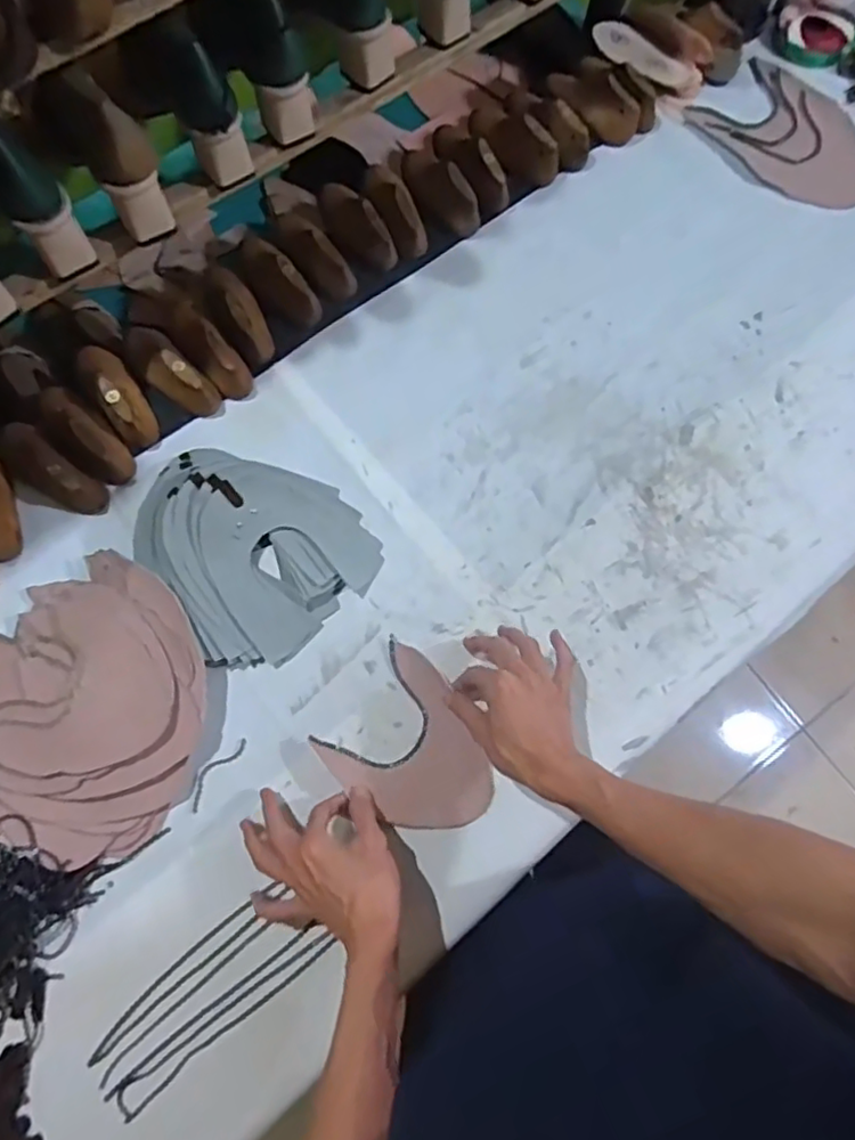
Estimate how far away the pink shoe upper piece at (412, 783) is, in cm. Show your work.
Edge pixels: (392, 638), (466, 825)
Real size ≈ 19.3 cm
Apparent size = sqrt((466 - 392)^2 + (825 - 638)^2) = 201 px
Focal length ≈ 680 px
Distance = focal length * real size / apparent size = 680 * 19.3 / 201 = 65.3 cm
